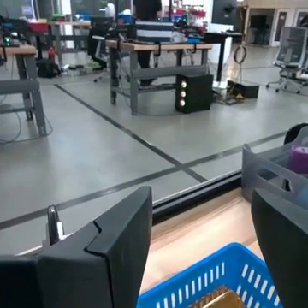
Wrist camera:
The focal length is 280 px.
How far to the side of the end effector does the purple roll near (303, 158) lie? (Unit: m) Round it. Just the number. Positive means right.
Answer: 0.20
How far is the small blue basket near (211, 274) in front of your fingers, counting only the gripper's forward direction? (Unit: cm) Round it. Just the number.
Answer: 9
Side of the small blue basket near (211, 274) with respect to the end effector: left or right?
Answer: right
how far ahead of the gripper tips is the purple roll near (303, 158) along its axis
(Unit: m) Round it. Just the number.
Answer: 0.33
